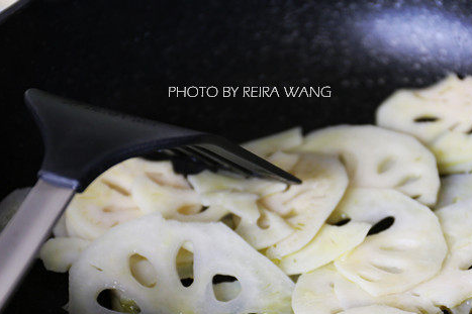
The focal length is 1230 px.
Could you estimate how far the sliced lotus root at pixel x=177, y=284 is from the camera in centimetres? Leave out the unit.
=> 40.5
